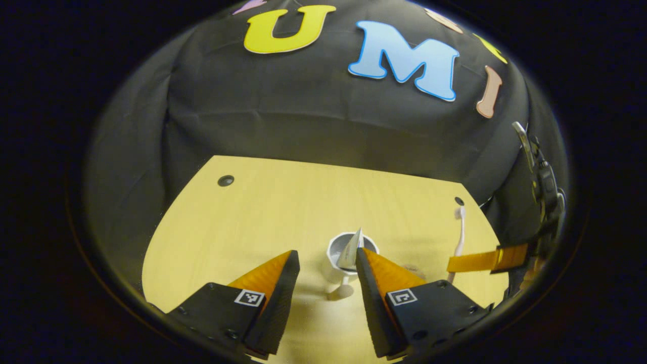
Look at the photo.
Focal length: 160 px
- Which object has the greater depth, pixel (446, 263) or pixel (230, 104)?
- Pixel (230, 104)
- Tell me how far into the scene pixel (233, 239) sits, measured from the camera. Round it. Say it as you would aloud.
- Twelve inches
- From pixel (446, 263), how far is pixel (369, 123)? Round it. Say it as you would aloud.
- Twenty-two inches
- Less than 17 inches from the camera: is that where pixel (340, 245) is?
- Yes
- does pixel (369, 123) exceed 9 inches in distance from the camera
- Yes
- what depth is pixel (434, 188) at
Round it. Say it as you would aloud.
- Twenty-two inches
